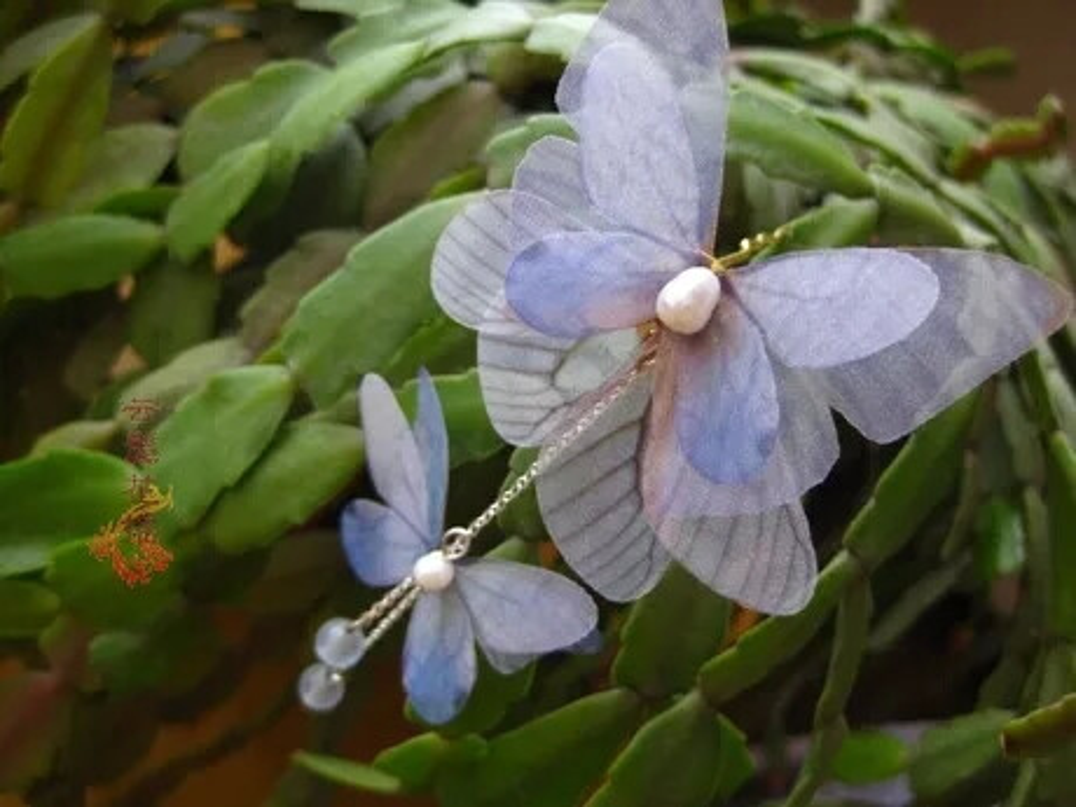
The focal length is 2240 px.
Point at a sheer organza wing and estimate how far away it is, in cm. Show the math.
Location: (604, 504)
Edge pixels: (588, 401), (609, 597)
Apparent span = √((609 - 588)² + (597 - 401)²) = 197 px
True span ≈ 1.7 cm
Distance = focal length × true span / apparent span = 2240 × 1.7 / 197 = 19.3 cm
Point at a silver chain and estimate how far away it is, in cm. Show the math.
Location: (487, 515)
Edge pixels: (366, 637), (646, 363)
Apparent span = √((646 - 366)² + (637 - 363)²) = 392 px
True span ≈ 3.6 cm
Distance = focal length × true span / apparent span = 2240 × 3.6 / 392 = 20.6 cm
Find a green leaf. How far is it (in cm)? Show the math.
Location: (368, 305)
Edge pixels: (305, 387), (454, 197)
Apparent span = √((454 - 305)² + (387 - 197)²) = 241 px
True span ≈ 2.3 cm
Distance = focal length × true span / apparent span = 2240 × 2.3 / 241 = 21.4 cm
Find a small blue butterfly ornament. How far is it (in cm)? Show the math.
Location: (431, 574)
Edge pixels: (366, 377), (468, 691)
Apparent span = √((468 - 366)² + (691 - 377)²) = 330 px
True span ≈ 3.0 cm
Distance = focal length × true span / apparent span = 2240 × 3.0 / 330 = 20.4 cm
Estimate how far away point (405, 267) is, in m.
0.208
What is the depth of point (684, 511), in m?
0.184
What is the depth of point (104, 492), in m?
0.211
